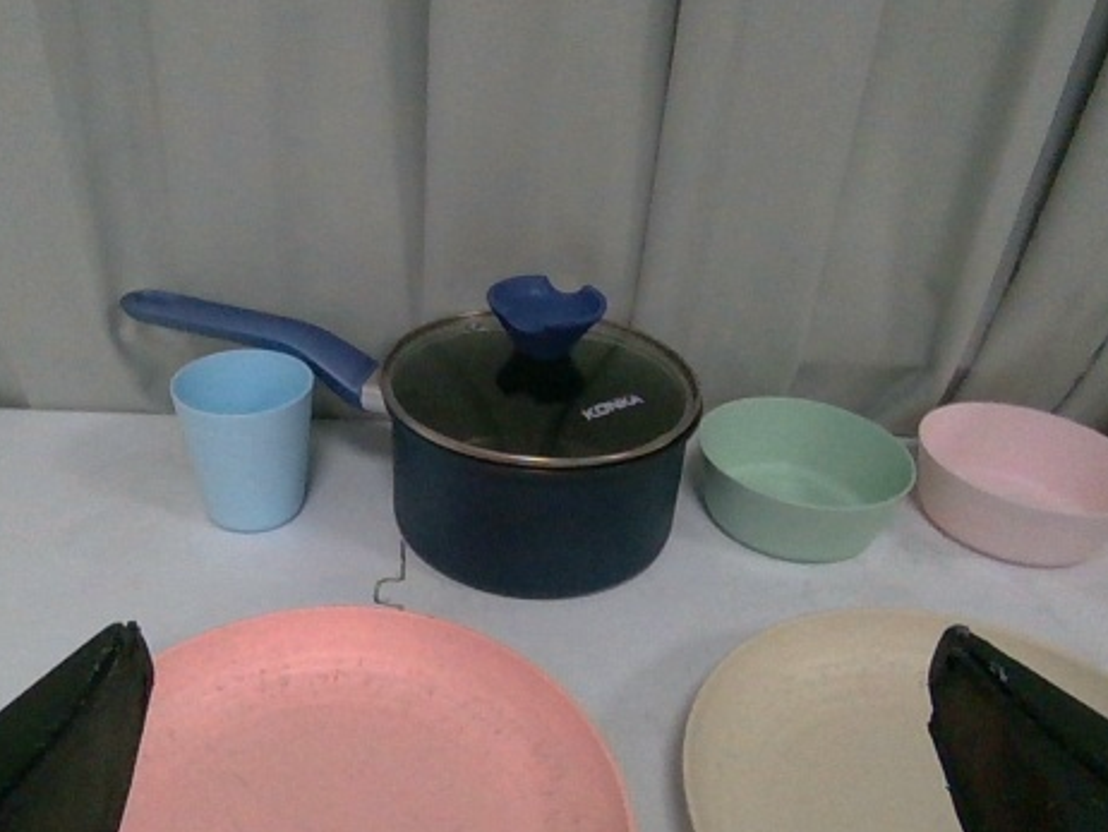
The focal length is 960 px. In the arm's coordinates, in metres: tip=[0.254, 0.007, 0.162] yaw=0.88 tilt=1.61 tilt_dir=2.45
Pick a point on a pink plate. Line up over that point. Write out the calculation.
Pink plate: pixel (365, 804)
Spot straight below the gripper: below the picture
Offset right in the picture ≈ -0.027 m
Offset up in the picture ≈ 0.192 m
Picture right, in the arm's axes = (cos(yaw), sin(yaw)) = (cos(0.88), sin(0.88)) = (0.637, 0.771)
Picture up, in the arm's axes = (-sin(yaw), cos(yaw)) = (-0.771, 0.637)
Move = offset right × picture right + offset up × picture up = -0.027 × (0.637, 0.771) + 0.192 × (-0.771, 0.637) = (-0.165, 0.101) m
New position = tip + move = (0.254, 0.007) + (-0.165, 0.101) = (0.089, 0.108) m
Length of the move = √((-0.165)² + 0.101²) = 0.193 m
Already lined up (within 0.02 m)? 0.193 ≥ 0.02, so no
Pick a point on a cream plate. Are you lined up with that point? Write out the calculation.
Cream plate: pixel (819, 780)
Spot straight below the gripper: below the picture
Offset right in the picture ≈ 0.161 m
Offset up in the picture ≈ 0.203 m
Picture right, in the arm's axes = (cos(yaw), sin(yaw)) = (cos(0.88), sin(0.88)) = (0.637, 0.771)
Picture up, in the arm's axes = (-sin(yaw), cos(yaw)) = (-0.771, 0.637)
Move = offset right × picture right + offset up × picture up = 0.161 × (0.637, 0.771) + 0.203 × (-0.771, 0.637) = (-0.054, 0.253) m
New position = tip + move = (0.254, 0.007) + (-0.054, 0.253) = (0.200, 0.260) m
Length of the move = √((-0.054)² + 0.253²) = 0.259 m
Lined up (within 0.02 m)? 0.259 ≥ 0.02, so no
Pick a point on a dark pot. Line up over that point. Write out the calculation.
Dark pot: pixel (536, 492)
Spot straight below the gripper: below the picture
Offset right in the picture ≈ 0.048 m
Offset up in the picture ≈ 0.314 m
Picture right, in the arm's axes = (cos(yaw), sin(yaw)) = (cos(0.88), sin(0.88)) = (0.637, 0.771)
Picture up, in the arm's axes = (-sin(yaw), cos(yaw)) = (-0.771, 0.637)
Move = offset right × picture right + offset up × picture up = 0.048 × (0.637, 0.771) + 0.314 × (-0.771, 0.637) = (-0.212, 0.237) m
New position = tip + move = (0.254, 0.007) + (-0.212, 0.237) = (0.042, 0.244) m
Length of the move = √((-0.212)² + 0.237²) = 0.318 m
Already lined up (within 0.02 m)? 0.318 ≥ 0.02, so no
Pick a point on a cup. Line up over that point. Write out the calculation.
Cup: pixel (245, 439)
Spot straight below the gripper: below the picture
Offset right in the picture ≈ -0.100 m
Offset up in the picture ≈ 0.365 m
Picture right, in the arm's axes = (cos(yaw), sin(yaw)) = (cos(0.88), sin(0.88)) = (0.637, 0.771)
Picture up, in the arm's axes = (-sin(yaw), cos(yaw)) = (-0.771, 0.637)
Move = offset right × picture right + offset up × picture up = -0.100 × (0.637, 0.771) + 0.365 × (-0.771, 0.637) = (-0.345, 0.155) m
New position = tip + move = (0.254, 0.007) + (-0.345, 0.155) = (-0.091, 0.162) m
Length of the move = √((-0.345)² + 0.155²) = 0.378 m
Already lined up (within 0.02 m)? 0.378 ≥ 0.02, so no
